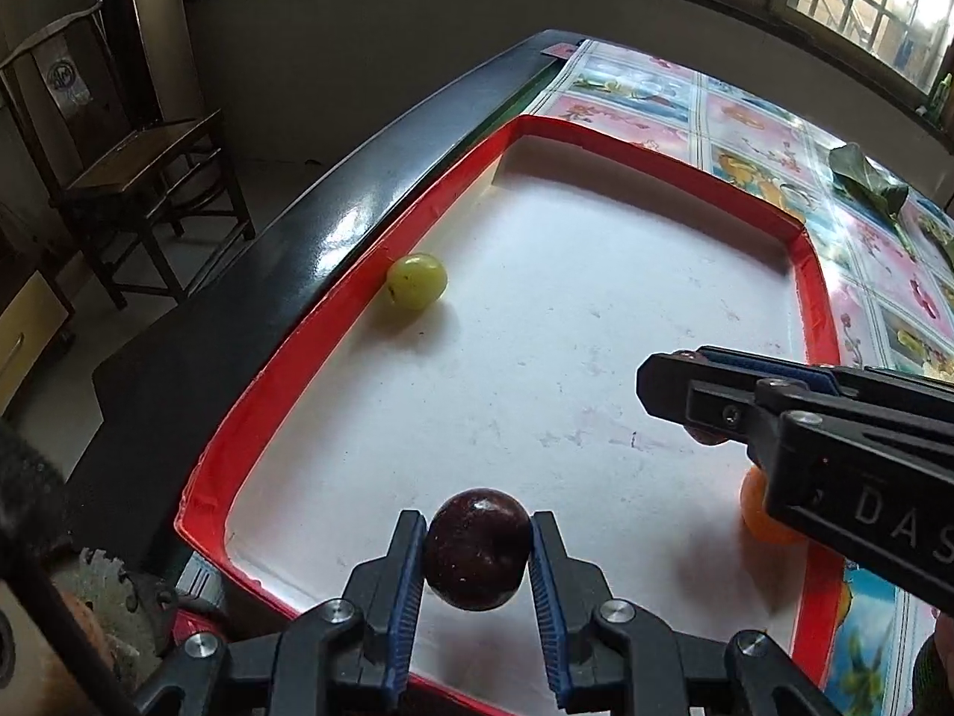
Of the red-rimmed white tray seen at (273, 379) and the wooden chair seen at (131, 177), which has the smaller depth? The red-rimmed white tray
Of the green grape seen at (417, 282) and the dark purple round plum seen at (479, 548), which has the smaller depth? The dark purple round plum
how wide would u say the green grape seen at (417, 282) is 1.0 inches
